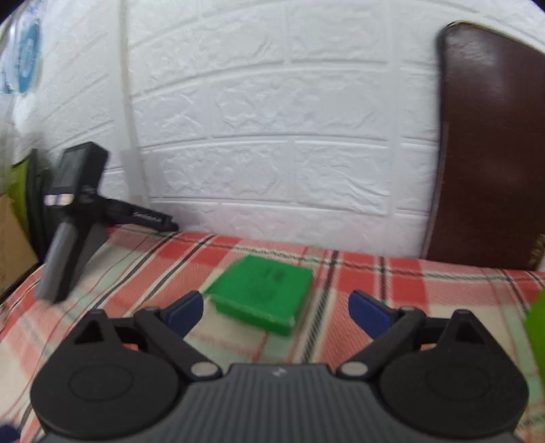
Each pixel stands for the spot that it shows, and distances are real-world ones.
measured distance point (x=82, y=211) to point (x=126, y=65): 19.5 cm
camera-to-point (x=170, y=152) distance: 27.6 cm
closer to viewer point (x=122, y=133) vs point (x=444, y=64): point (x=444, y=64)
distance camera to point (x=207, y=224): 31.0 cm
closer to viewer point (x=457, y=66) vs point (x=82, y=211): point (x=457, y=66)
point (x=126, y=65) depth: 22.7 cm
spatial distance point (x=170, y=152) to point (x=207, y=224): 10.1 cm
